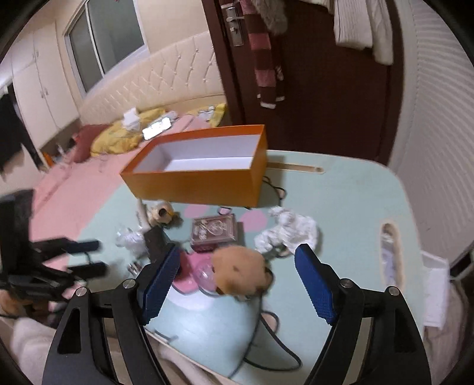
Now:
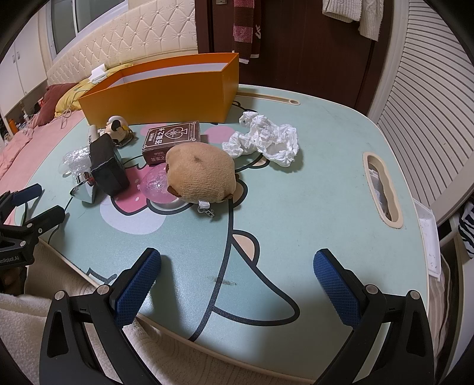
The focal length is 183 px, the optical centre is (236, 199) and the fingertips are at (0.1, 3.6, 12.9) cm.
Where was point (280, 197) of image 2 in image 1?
[299, 283]
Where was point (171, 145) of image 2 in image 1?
[215, 243]
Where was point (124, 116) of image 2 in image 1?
[167, 199]
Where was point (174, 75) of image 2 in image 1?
[209, 171]
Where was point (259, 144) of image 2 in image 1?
[284, 238]
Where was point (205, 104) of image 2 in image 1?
[238, 194]
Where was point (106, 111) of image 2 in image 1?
[148, 187]
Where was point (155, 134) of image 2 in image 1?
[199, 227]
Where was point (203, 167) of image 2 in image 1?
[240, 275]
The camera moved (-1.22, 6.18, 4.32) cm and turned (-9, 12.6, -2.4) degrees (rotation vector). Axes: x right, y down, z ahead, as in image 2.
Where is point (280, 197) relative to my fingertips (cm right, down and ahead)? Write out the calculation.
Match in image 1: (299, 283)
Lens distortion: too large to triangulate
Depth by eye ≈ 14.1 cm
Right of the camera = (x − centre x) × depth ÷ focal length = (280 − 236) × 14.1 ÷ 183 = 3.4 cm
Down from the camera = (y − centre y) × depth ÷ focal length = (197 − 199) × 14.1 ÷ 183 = -0.2 cm
Offset = (right, down, depth) − fingertips = (3.4, -0.2, 14.1) − (0.1, 3.6, 12.9) = (3.3, -3.8, 1.2) cm
Is that point where the fingertips would close? no
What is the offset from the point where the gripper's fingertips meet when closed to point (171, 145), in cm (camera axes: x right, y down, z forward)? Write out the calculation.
Match in image 1: (215, 243)
Lens distortion: small
Corrected for the turn = (215, 243) rotated by (9, -12.6, 2.4) degrees = (172, 213)
Disparity in y = 213 − 145 = 68 px
Pixels from centre = 213 − 199 = 14 px
Depth = (focal length × move down − pixels from centre × move ahead) ÷ disparity = (183 × 6.18 − 14 × 4.32) ÷ 68 = (1130.94 − 60.48) ÷ 68 = 1070.46 ÷ 68 = 15.7 cm
Right of the camera ≈ -6.0 cm
Down from the camera ≈ -4.9 cm
Offset = (right, down, depth) − fingertips = (-6.0, -4.9, 15.7) − (0.1, 3.6, 12.9) = (-6.1, -8.5, 2.8) cm
Is that point where the fingertips would close? no
